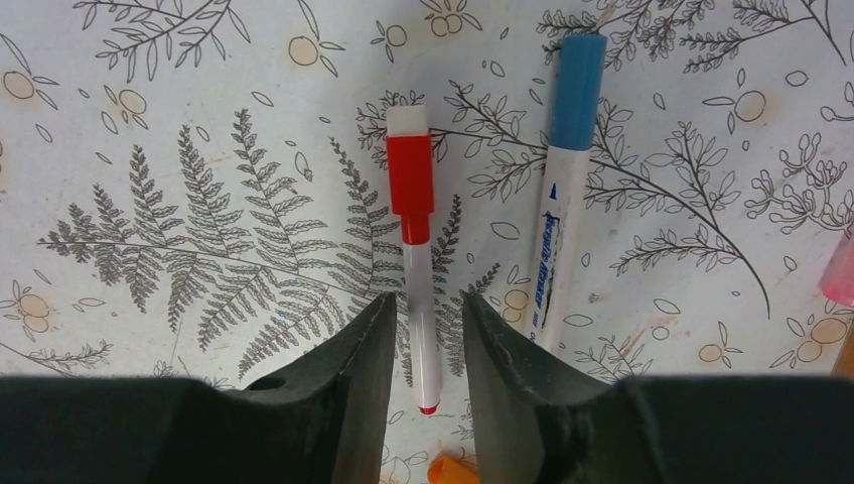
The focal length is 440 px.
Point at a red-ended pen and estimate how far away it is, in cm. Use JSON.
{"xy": [407, 148], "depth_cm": 12.4}
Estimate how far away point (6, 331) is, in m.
0.16
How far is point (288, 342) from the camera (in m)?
0.16
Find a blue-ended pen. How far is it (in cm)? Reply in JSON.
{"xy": [582, 49], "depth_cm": 11.9}
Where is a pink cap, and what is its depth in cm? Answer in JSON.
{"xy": [834, 291], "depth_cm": 15.2}
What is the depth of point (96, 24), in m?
0.12
